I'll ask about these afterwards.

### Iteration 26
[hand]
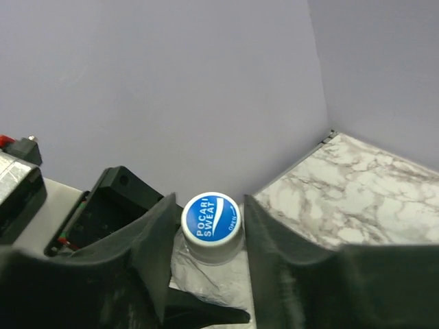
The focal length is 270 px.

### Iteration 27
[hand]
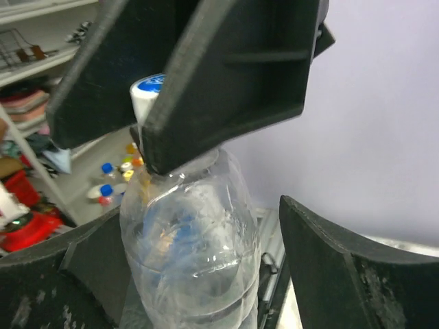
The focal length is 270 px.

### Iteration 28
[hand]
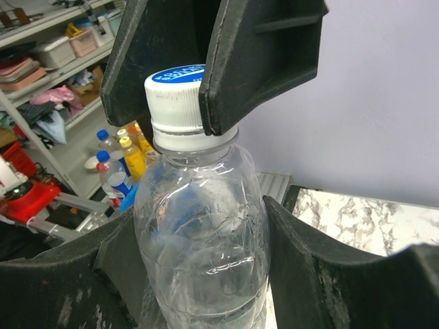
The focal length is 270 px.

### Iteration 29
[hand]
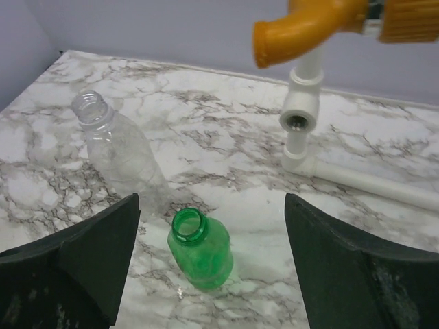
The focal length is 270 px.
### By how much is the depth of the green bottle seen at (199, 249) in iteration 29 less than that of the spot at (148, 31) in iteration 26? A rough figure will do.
277 mm

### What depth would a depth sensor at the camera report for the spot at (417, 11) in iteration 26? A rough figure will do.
468 mm

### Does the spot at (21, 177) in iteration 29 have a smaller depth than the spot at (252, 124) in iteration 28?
yes

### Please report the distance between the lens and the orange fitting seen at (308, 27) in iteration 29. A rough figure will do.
112 mm

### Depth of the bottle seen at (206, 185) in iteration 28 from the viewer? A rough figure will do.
94 mm

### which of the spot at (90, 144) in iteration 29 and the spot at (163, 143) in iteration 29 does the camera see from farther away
the spot at (163, 143) in iteration 29

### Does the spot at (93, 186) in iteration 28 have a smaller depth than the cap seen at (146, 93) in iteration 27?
no

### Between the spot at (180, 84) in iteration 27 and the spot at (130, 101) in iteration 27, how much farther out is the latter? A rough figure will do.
36 mm

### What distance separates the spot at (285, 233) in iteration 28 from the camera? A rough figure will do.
90 mm

